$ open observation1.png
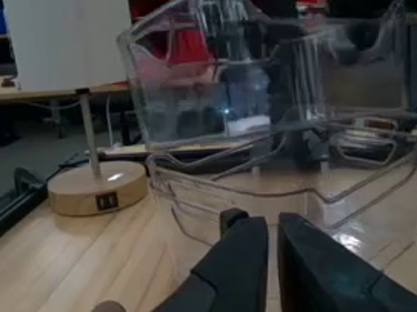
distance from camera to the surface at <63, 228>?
Estimated at 61.8 centimeters.
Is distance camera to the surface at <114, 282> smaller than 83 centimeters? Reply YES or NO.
YES
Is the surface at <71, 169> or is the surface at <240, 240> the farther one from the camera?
The surface at <71, 169> is further.
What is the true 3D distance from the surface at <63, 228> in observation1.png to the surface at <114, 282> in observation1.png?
That's roughly 16.1 centimeters.
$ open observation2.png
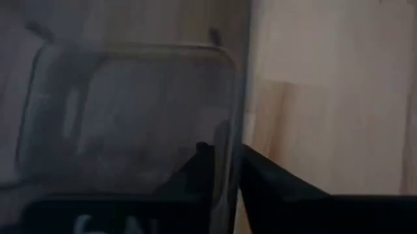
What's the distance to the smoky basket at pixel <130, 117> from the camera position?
About 15.9 centimeters.
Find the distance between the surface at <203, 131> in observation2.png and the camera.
Roughly 15.2 centimeters.
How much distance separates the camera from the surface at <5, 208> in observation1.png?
That's 65.4 centimeters.
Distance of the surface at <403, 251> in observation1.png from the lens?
48.6 centimeters or so.
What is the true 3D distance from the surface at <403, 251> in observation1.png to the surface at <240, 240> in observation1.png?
Roughly 44.8 centimeters.
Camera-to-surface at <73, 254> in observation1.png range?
54.9 centimeters from the camera.
